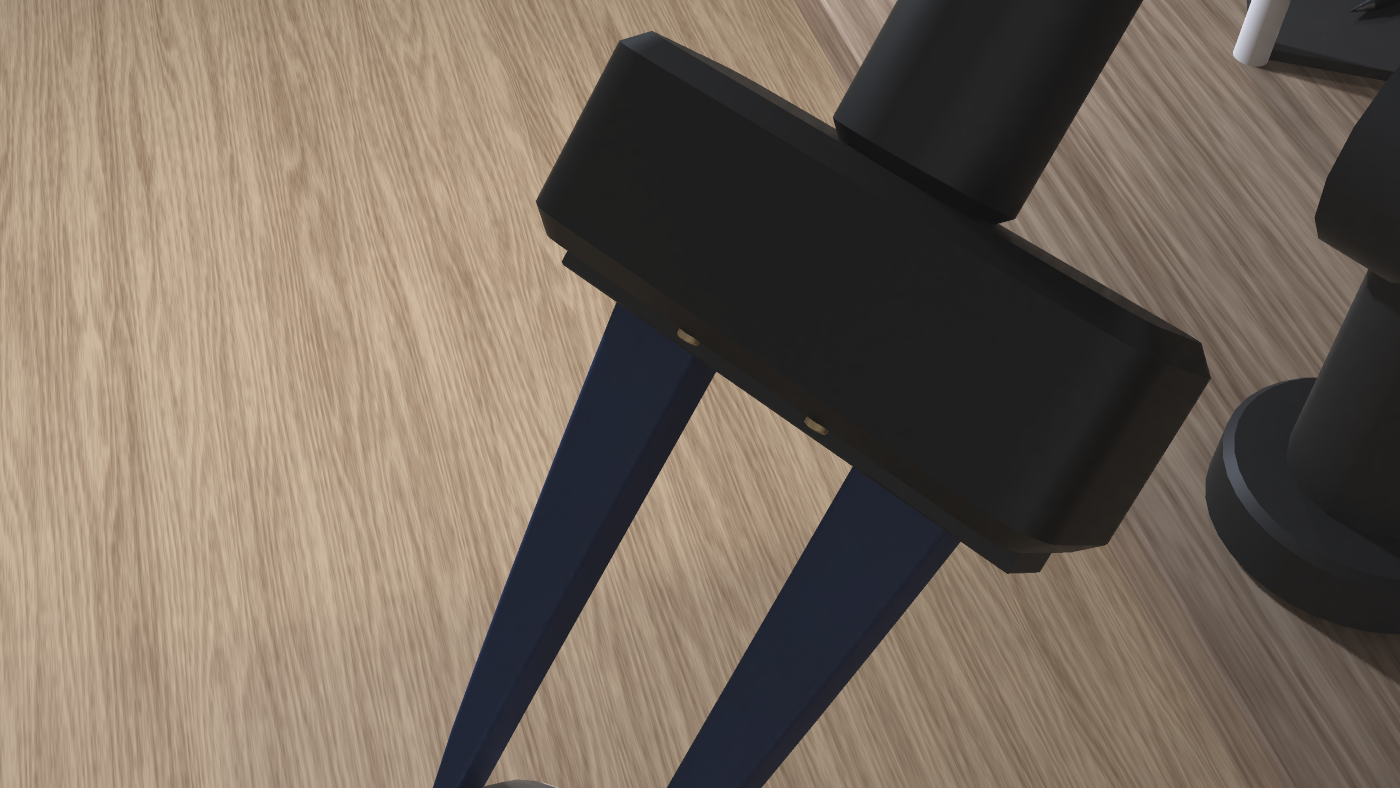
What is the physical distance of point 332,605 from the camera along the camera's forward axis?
158.1 cm

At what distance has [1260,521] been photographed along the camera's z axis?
76.0 cm

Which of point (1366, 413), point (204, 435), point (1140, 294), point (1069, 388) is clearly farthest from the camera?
point (204, 435)

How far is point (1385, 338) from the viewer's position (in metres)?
0.70

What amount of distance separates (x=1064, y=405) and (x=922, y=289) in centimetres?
3.4

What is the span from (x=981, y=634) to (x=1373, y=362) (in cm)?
94.3

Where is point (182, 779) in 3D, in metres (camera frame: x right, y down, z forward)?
(-0.423, 0.315, 1.441)

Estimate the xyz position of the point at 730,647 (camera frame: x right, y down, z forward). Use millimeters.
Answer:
(28, 229, 1589)

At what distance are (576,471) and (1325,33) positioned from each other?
86.5cm

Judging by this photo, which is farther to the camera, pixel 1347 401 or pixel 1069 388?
pixel 1347 401

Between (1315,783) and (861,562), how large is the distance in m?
0.44

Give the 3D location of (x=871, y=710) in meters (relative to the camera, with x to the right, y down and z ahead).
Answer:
(0.151, 0.279, 1.554)

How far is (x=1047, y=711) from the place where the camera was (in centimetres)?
157.1

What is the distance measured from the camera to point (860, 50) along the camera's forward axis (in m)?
1.05

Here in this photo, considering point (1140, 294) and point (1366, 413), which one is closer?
point (1366, 413)

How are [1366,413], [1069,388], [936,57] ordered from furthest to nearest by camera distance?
[1366,413] > [936,57] > [1069,388]

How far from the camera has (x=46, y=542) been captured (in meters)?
1.60

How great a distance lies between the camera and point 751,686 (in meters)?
0.35

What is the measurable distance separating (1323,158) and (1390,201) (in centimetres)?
37.4

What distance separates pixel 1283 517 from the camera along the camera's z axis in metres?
0.76

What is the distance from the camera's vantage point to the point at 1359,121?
66.1cm

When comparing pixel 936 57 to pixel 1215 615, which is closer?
pixel 936 57

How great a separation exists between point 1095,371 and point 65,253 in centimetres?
174.9
